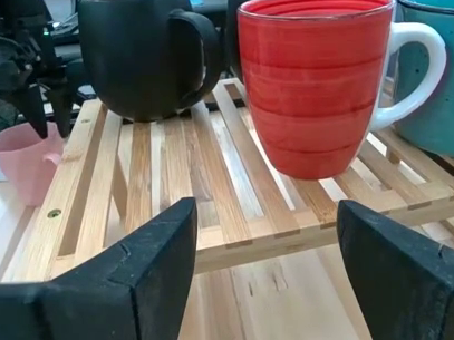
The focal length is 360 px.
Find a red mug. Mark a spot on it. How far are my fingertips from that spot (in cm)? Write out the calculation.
Where the fingertips would meet: pixel (272, 216), depth ≈ 10.9 cm
Red mug: pixel (316, 84), depth ≈ 19.3 cm
Ahead = object depth - fingertip depth = 19.3 - 10.9 = 8.4 cm
Right of the fingertips ≈ 3.1 cm
Down from the fingertips ≈ -5.6 cm
Straight-line distance = √(ahead² + right² + down²) = √(8.4² + 3.1² + (-5.6)²) = 10.6 cm
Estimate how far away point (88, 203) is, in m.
0.25
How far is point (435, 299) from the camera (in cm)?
6.2
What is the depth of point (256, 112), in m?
0.23
